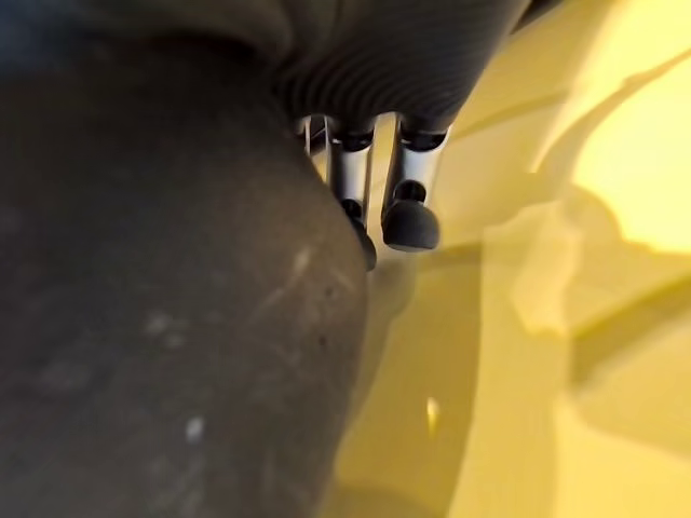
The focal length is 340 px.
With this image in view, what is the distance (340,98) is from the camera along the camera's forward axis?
2.90 inches

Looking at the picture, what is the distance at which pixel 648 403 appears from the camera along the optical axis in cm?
11.4

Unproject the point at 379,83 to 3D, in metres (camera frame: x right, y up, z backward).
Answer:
(0.010, 0.040, -0.071)

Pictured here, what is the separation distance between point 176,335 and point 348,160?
0.09 m

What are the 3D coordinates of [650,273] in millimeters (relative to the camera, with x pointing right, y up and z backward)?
(121, 1, -128)

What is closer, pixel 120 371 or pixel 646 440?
pixel 120 371

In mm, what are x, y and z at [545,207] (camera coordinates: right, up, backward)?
(103, 32, -163)

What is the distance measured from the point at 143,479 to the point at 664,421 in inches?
5.93

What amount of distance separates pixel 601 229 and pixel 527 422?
0.09m

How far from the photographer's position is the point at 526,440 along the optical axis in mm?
133

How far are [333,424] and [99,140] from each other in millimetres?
60

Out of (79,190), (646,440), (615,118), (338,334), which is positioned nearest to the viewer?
(79,190)

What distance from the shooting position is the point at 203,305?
4.8 centimetres

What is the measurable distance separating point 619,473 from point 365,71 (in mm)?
146

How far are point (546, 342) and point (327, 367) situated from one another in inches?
4.64

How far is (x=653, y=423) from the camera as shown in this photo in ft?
0.37

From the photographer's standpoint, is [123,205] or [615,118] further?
[615,118]

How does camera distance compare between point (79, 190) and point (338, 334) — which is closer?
point (79, 190)

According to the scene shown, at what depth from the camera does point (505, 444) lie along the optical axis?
0.14 metres

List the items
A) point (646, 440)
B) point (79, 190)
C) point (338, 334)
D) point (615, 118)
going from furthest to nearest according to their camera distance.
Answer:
point (615, 118) > point (646, 440) > point (338, 334) > point (79, 190)

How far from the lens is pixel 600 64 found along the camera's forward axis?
0.17m

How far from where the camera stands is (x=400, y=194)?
0.12 meters

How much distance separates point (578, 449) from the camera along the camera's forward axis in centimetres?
12.2
